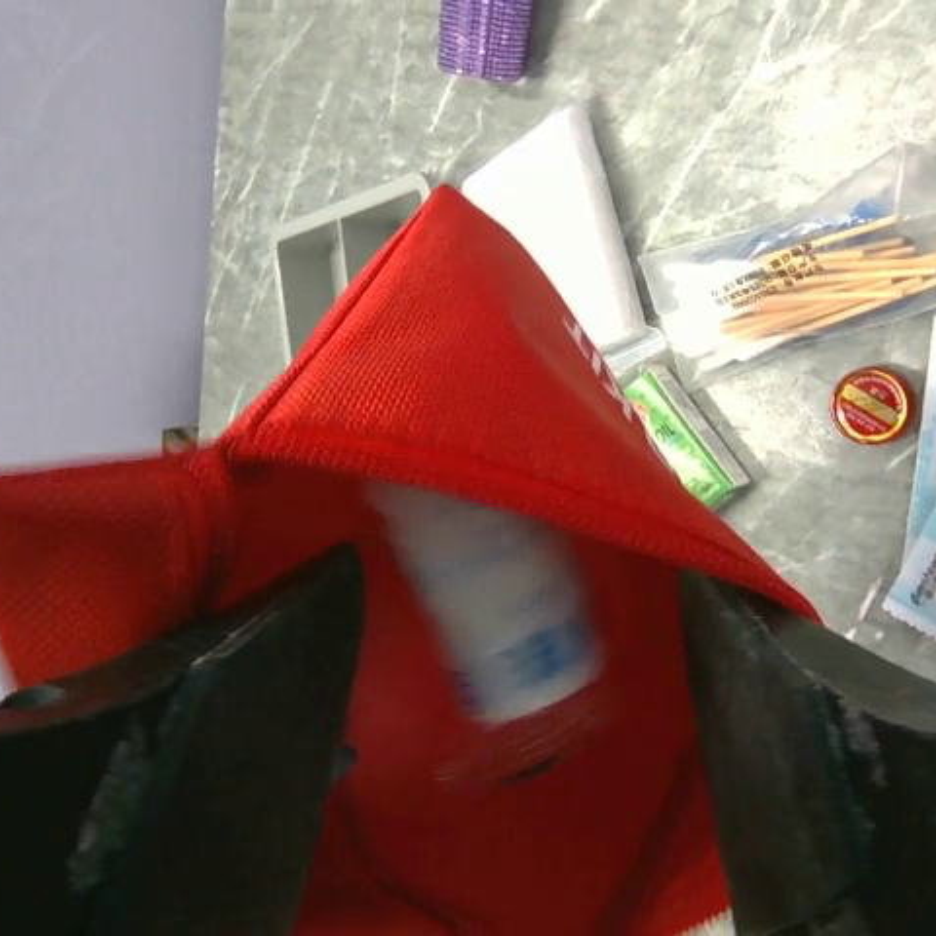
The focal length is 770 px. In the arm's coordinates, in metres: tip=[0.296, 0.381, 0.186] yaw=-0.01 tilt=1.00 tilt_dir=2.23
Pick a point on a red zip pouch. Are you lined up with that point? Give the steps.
Red zip pouch: pixel (451, 379)
Spot straight below the gripper: (519, 559)
Error right in the picture ~ 0.011 m (measured in the arm's xy plane; from this camera angle, the point appears left of the landing spot)
Error up in the picture ~ 0.036 m
Picture right, in the arm's axes = (cos(yaw), sin(yaw)) = (cos(-0.01), sin(-0.01)) = (1.000, -0.010)
Picture up, in the arm's axes = (-sin(yaw), cos(yaw)) = (0.010, 1.000)
Move = error right * picture right + error up * picture up = 0.011 * (1.000, -0.010) + 0.036 * (0.010, 1.000) = (0.011, 0.036) m
Target = tip + move = (0.296, 0.381) + (0.011, 0.036) = (0.307, 0.417) m
Length of the move = sqrt(0.011**2 + 0.036**2) = 0.038 m
Lined up (within 0.02 m)? 0.038 >= 0.02, so no
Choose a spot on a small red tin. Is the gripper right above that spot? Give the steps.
Small red tin: pixel (872, 400)
Spot straight below the gripper: (519, 559)
Error right in the picture ~ 0.006 m
Error up in the picture ~ 0.023 m
Picture right, in the arm's axes = (cos(yaw), sin(yaw)) = (cos(-0.01), sin(-0.01)) = (1.000, -0.010)
Picture up, in the arm's axes = (-sin(yaw), cos(yaw)) = (0.010, 1.000)
Move = error right * picture right + error up * picture up = 0.006 * (1.000, -0.010) + 0.023 * (0.010, 1.000) = (0.006, 0.023) m
Target = tip + move = (0.296, 0.381) + (0.006, 0.023) = (0.302, 0.404) m
Length of the move = sqrt(0.006**2 + 0.023**2) = 0.024 m
Lined up (within 0.02 m)? 0.024 >= 0.02, so no
